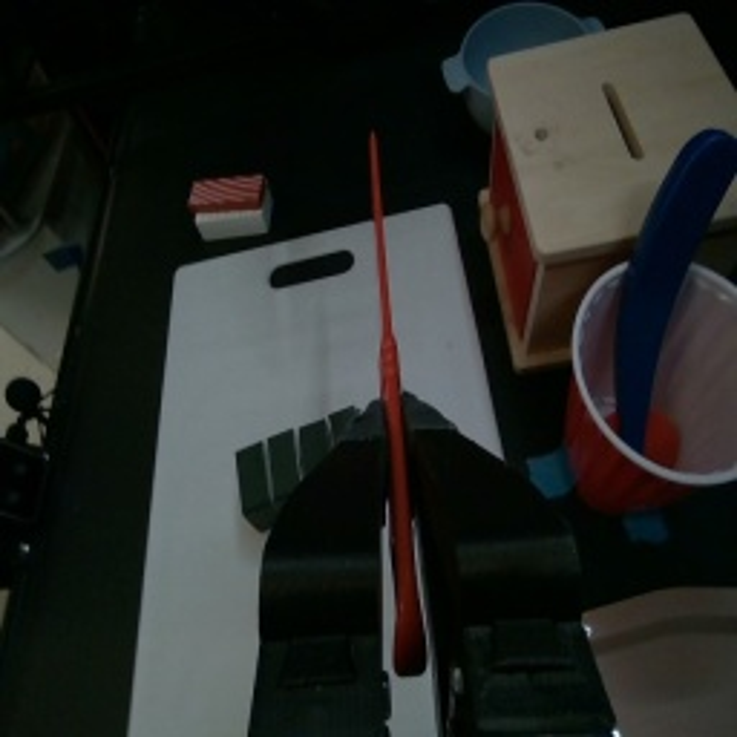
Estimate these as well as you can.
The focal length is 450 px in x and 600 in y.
Input: What's farther from the viewpoint: the white cutting board at [249, 375] or the blue knife at [686, 220]?
Output: white cutting board
Input: In this picture, how far from the camera is point [640, 182] (mm)? A rough figure will do. Number only.
Output: 280
Input: Give an estimate of the distance between the blue knife at [686, 220] and the white cutting board at [249, 375]. [mm] A rough figure will do. Number only.
Output: 318
Input: Which is more close to camera, point [122, 309] or point [692, 344]?
Output: point [692, 344]
Input: Which lies at the greater depth: point [200, 398] or the dark green sushi roll at [315, 444]?
Output: point [200, 398]
Input: Which sits in front relative to the camera, point [485, 680] or point [436, 300]?
Output: point [485, 680]
Input: How far would I have to move to get from the dark green sushi roll at [315, 444] to point [640, 182] in a straight line (mm)? A rough figure will do. Number only.
Output: 246
Input: Roughly how far is point [436, 300] from point [119, 364] in the actual scene (mm)? A rough figure will do. Number only.
Output: 293
